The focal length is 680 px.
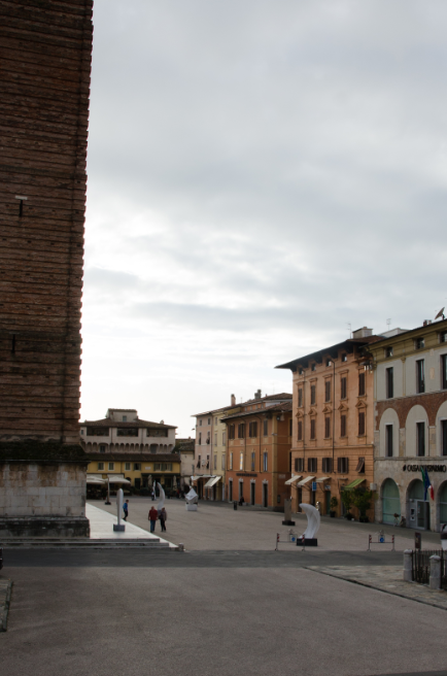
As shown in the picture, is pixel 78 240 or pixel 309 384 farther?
pixel 309 384

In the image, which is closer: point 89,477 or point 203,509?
point 203,509

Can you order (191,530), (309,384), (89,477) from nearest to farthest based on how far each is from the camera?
(191,530), (309,384), (89,477)

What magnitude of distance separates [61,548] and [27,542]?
1.53 m

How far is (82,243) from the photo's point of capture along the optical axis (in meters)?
30.4

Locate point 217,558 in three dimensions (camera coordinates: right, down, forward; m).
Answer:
(-0.21, 8.13, 24.78)

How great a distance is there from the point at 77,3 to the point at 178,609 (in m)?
27.5

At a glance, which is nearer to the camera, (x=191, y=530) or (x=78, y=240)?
(x=78, y=240)

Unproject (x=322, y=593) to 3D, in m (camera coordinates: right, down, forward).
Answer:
(2.62, 6.74, 17.55)

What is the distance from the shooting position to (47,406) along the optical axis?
29.3m

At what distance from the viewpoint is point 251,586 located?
18238 millimetres

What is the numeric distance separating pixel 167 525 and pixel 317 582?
22.0 m

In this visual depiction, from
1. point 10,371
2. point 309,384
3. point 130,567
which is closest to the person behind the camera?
point 130,567

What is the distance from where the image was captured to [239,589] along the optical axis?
58.1 feet

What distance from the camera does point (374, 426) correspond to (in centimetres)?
4497

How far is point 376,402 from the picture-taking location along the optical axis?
44.9m

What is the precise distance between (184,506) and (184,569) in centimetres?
4247

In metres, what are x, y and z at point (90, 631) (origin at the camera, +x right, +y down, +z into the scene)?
(-2.53, 5.57, 12.79)

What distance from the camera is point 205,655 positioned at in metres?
11.1

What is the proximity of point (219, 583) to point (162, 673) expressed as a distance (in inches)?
349

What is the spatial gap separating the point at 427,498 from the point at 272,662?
27.3m

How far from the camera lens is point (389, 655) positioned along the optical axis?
11373 mm

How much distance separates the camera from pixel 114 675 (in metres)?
10.0
